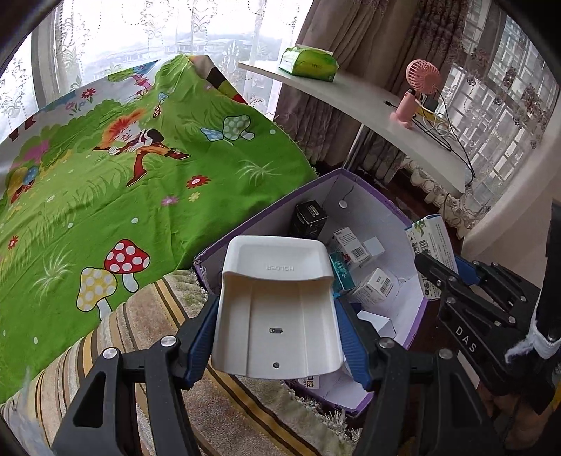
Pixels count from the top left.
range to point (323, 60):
16.3 in
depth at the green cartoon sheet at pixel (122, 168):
11.2 in
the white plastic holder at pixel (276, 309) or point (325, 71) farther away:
Point (325, 71)
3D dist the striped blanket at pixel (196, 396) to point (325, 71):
26.5 in
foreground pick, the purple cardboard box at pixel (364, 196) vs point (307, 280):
Point (307, 280)
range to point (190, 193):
10.8 in
